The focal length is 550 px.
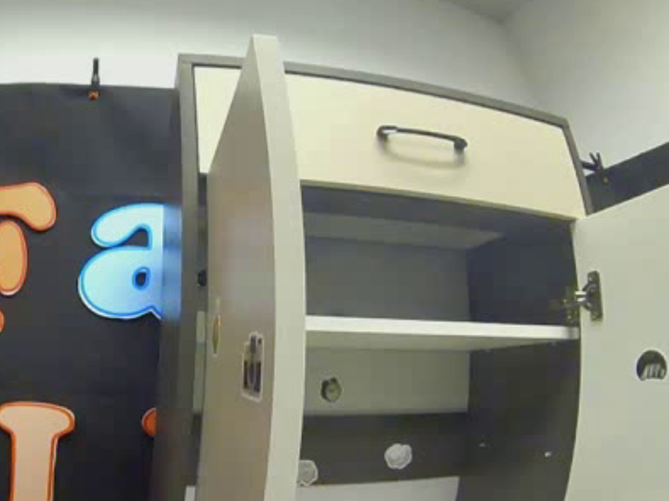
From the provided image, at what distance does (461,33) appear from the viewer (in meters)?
2.658

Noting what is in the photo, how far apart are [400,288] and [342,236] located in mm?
143

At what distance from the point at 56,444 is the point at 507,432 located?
75.7 centimetres

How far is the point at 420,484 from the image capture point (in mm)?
862

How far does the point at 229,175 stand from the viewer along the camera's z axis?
44.2 centimetres

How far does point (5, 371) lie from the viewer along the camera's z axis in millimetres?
759

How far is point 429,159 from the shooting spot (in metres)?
0.649

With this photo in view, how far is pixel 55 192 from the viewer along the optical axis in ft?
2.925

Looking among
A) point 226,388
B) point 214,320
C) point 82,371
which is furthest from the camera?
point 82,371

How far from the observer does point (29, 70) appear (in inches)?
38.40

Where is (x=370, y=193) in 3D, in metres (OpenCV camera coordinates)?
(0.044, -0.071, 0.620)

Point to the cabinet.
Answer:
(414, 381)

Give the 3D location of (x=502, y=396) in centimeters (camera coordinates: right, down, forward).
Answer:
(29.6, 24.2, 84.2)

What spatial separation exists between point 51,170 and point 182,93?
49.3 centimetres

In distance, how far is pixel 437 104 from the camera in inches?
27.28

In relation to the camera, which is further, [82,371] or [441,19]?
[441,19]

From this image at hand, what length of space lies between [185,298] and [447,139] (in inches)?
15.52

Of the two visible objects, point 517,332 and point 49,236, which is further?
point 49,236
